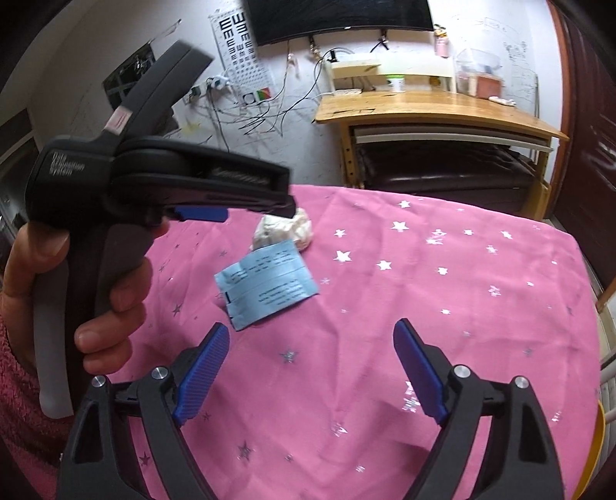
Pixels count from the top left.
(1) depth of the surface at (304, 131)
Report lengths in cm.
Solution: Somewhere near 126.1 centimetres.
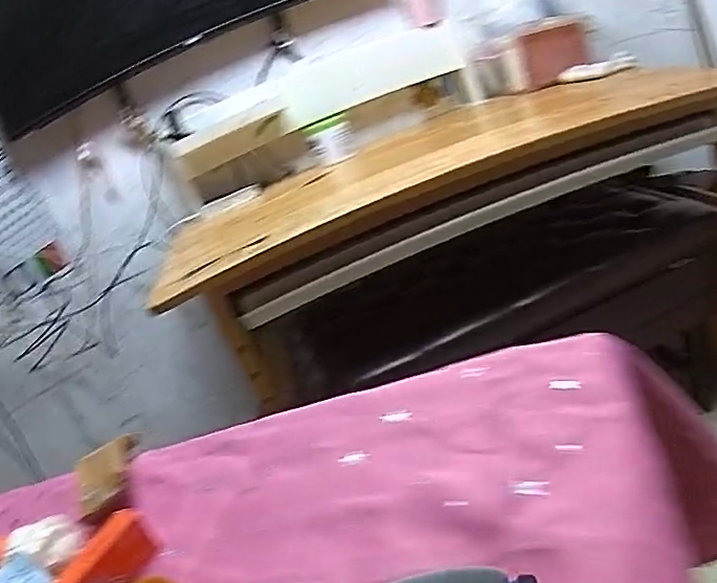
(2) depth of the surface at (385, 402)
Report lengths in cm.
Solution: Somewhere near 34.6 centimetres.
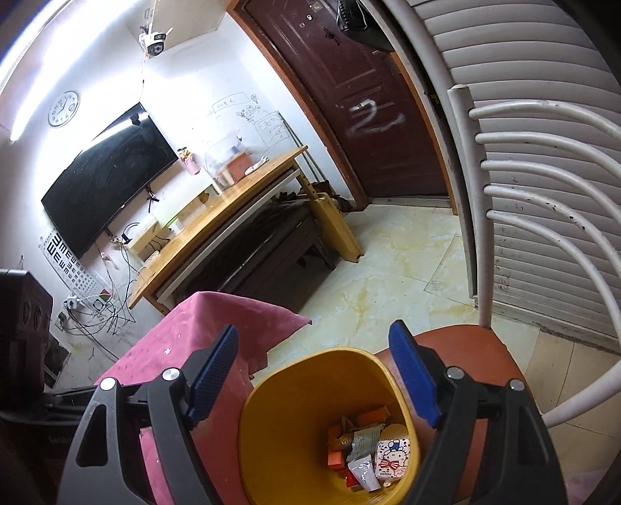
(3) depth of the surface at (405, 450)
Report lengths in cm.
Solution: Somewhere near 26.8 centimetres.
